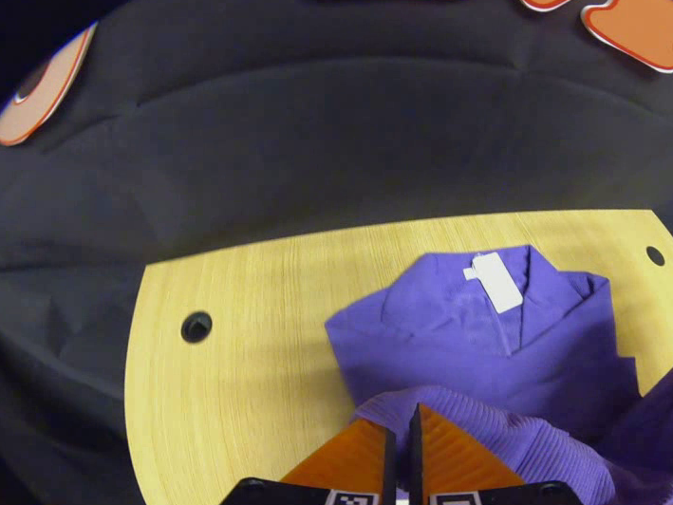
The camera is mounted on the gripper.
(1) Verify: the spot at [231, 304] has smaller depth from the camera than the spot at [319, 383]. Return a boolean.
Solution: False
(2) Identify whichever of the spot at [426, 207] and the spot at [431, 424] lies farther from the camera.
Solution: It would be the spot at [426, 207].
(3) Tell me the distance from the viewpoint to the spot at [320, 198]. Roughly is fine.
Solution: The camera is 40 centimeters from the spot at [320, 198].
(4) what is distance of the spot at [299, 403] to the camera
Roughly is fine.
Solution: Maybe 32 centimeters.
(5) dist the spot at [299, 403] to the spot at [319, 383]? Roughly is fine.
Solution: Approximately 4 centimeters.
(6) distance from the spot at [231, 304] to the spot at [320, 198]? Roughly is fine.
Solution: Estimated: 22 centimeters.
